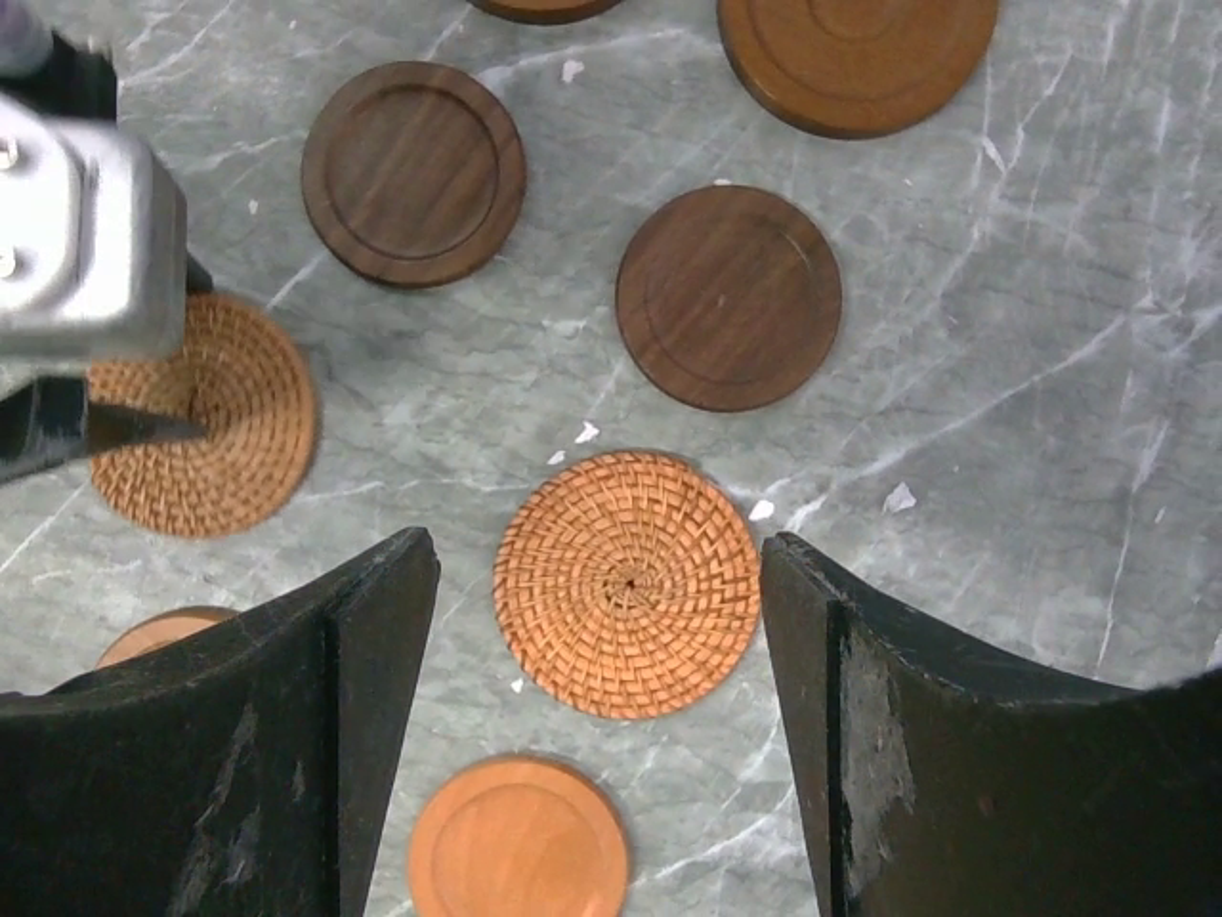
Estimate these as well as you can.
range to the dark brown coaster at 413,163 = 11.7 in
object width the dark brown coaster at 413,163 = 3.5 in
